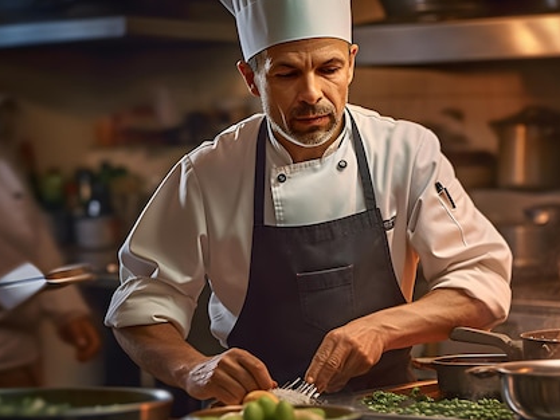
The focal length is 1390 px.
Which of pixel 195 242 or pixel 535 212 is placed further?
pixel 535 212

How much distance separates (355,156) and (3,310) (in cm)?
195

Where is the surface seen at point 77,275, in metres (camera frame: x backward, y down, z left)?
(-3.29, 0.16, 0.48)

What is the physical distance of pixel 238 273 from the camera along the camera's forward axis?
2827mm

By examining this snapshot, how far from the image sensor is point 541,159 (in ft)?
14.8

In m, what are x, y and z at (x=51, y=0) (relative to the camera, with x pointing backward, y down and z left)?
(-5.25, -0.79, 0.86)

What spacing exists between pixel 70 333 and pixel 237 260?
1204mm

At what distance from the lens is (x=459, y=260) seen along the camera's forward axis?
276 centimetres

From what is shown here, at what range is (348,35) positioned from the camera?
9.16 feet

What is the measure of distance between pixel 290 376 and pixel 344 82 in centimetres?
59

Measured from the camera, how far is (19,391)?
1.95 metres

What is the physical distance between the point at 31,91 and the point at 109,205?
2.04 feet

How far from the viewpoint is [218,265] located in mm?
2848

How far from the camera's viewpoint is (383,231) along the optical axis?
2.80 metres

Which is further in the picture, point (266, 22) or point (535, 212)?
point (535, 212)

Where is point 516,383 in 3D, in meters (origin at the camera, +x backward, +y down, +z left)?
(-2.08, 0.26, -0.36)

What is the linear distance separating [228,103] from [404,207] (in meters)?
2.70

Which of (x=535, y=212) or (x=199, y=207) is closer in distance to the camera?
(x=199, y=207)

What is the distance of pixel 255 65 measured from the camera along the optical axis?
2.82 meters

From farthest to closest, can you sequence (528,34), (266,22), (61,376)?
(61,376), (528,34), (266,22)

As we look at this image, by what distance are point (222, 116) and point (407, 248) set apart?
2.69 meters

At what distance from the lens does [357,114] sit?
9.57 ft

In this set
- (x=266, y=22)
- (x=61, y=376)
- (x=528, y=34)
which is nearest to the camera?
(x=266, y=22)
